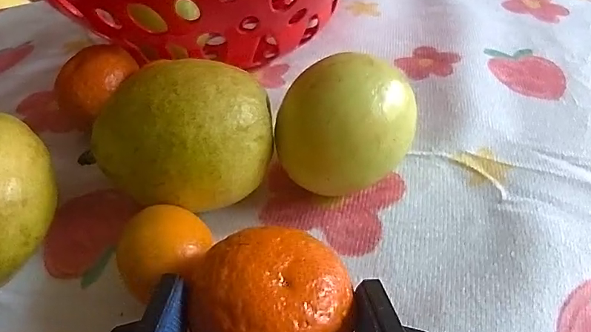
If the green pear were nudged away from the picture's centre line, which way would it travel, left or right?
Left.

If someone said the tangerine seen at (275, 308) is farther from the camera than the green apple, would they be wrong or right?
Wrong.

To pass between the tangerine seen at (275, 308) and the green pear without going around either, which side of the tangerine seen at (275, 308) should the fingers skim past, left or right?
Left.

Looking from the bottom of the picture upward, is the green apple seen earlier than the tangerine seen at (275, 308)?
No.

